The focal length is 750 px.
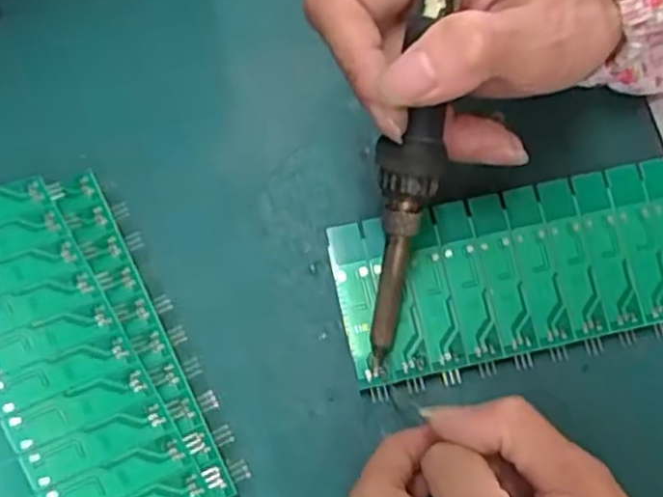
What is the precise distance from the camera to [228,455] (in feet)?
0.881

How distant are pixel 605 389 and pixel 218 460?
0.480 ft

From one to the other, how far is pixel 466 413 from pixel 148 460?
0.355 feet

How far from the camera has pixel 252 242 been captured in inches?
12.06

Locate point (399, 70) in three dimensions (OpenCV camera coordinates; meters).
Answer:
(0.021, -0.051, 0.230)

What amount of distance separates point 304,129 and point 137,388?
0.423 feet

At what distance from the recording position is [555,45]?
23.8 centimetres

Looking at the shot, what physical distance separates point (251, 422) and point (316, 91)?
145mm

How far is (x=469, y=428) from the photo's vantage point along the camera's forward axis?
8.89 inches

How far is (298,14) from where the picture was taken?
1.154ft

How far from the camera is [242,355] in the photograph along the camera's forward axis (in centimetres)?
28.4

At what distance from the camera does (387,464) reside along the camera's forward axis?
0.773ft

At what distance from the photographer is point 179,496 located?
24.9 cm

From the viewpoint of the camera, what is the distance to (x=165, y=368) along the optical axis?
27.6 cm

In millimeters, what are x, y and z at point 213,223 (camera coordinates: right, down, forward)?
(-46, -8, 310)

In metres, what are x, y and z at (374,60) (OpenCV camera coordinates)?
(0.014, -0.055, 0.236)

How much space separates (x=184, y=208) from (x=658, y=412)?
0.202 meters

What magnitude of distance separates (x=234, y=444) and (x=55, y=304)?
0.080 m
